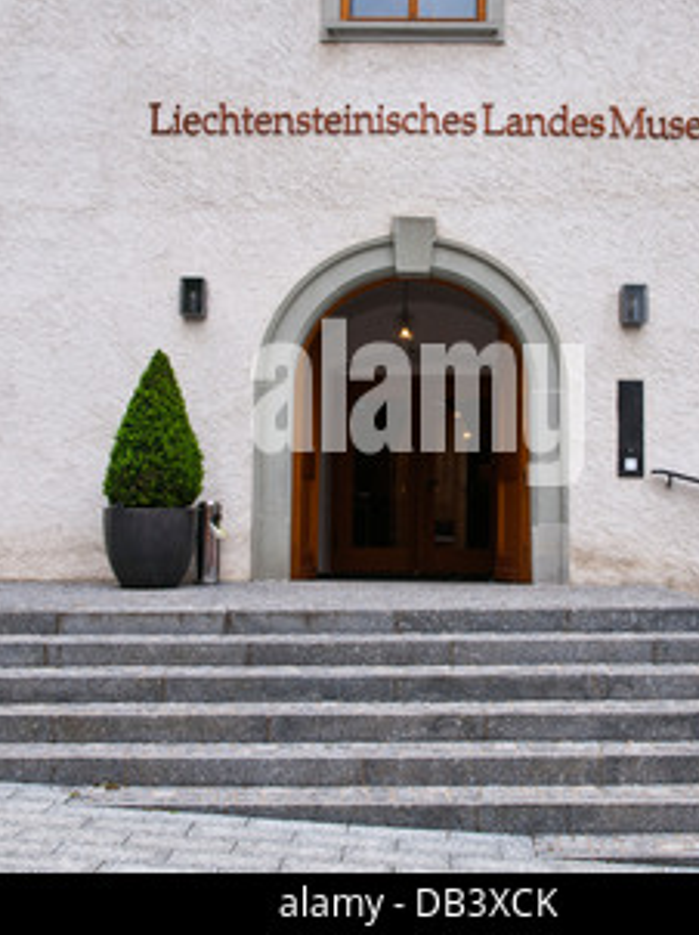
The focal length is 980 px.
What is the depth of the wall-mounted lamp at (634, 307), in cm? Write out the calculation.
Opposite edges: (634, 283), (634, 330)
Real size ≈ 36.4 cm
Size in the image = 330 - 283 = 47 px
Distance from the camera = focal length × real size / size in the image = 980 × 36.4 / 47 = 759.0 cm
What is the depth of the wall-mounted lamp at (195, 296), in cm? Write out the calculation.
Opposite edges: (193, 276), (193, 322)
Real size ≈ 36.7 cm
Size in the image = 322 - 276 = 46 px
Distance from the camera = focal length × real size / size in the image = 980 × 36.7 / 46 = 781.9 cm
